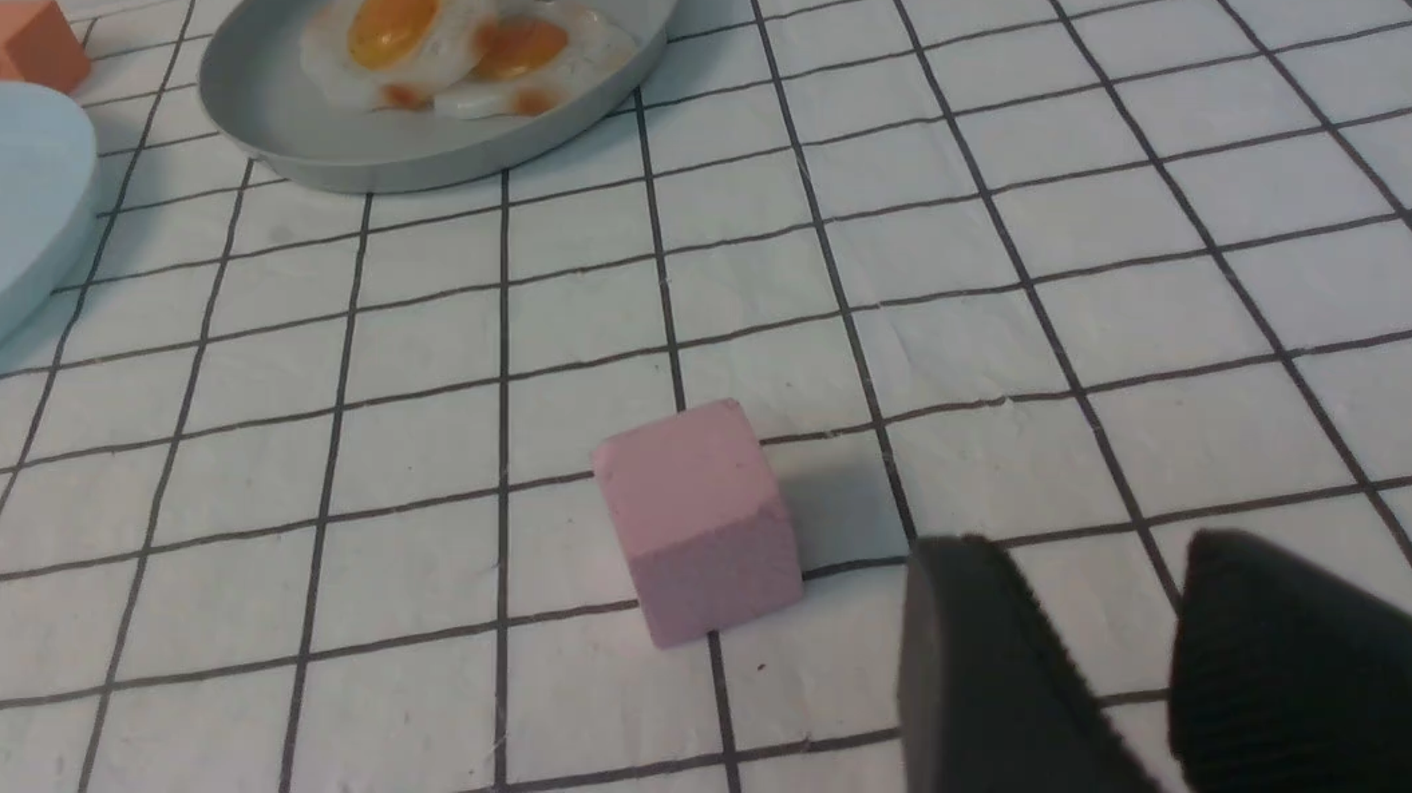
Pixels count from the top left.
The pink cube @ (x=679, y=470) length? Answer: The estimate for the length of the pink cube @ (x=679, y=470) is 4.7 centimeters.
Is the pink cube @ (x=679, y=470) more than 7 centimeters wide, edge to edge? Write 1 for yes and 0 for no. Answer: 0
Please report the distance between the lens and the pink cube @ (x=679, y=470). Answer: The distance between the lens and the pink cube @ (x=679, y=470) is 25.5 centimeters.
